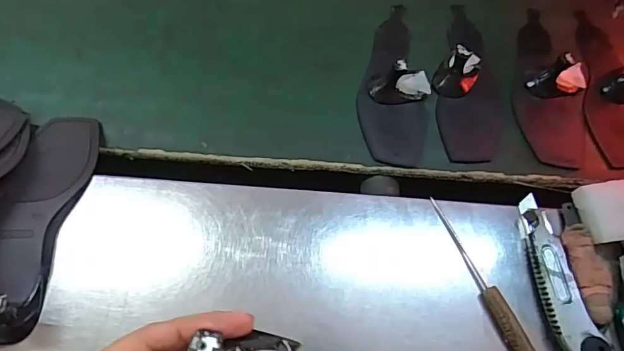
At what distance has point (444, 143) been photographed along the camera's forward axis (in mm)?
492

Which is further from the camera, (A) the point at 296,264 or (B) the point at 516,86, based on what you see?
(B) the point at 516,86

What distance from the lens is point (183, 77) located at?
52.6 centimetres

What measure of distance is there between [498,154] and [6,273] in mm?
494

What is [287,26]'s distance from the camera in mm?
560

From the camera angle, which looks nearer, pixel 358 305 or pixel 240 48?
pixel 358 305

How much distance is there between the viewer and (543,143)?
19.13 inches

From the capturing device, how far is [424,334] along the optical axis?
15.37 inches

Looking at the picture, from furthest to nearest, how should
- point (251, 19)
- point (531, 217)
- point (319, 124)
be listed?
point (251, 19) → point (319, 124) → point (531, 217)

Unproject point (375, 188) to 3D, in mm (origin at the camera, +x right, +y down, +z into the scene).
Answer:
(70, 14, 477)

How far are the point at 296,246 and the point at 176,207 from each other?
0.410ft

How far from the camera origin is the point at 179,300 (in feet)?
1.30

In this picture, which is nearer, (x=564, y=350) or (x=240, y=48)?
(x=564, y=350)

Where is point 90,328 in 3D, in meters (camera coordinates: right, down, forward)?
(-0.192, 0.133, 0.385)

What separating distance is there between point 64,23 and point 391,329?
0.54m

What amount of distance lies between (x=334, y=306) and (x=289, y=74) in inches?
11.07

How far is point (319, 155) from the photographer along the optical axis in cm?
48.4

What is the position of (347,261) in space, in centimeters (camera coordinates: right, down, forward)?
(3.4, 8.2, 41.4)

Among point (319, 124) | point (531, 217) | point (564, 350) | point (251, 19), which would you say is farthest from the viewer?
point (251, 19)

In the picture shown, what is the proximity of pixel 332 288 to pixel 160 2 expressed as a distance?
0.43m

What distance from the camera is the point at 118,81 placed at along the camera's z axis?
52.9 centimetres

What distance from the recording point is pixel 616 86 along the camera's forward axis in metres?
0.52

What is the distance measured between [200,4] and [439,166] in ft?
1.20
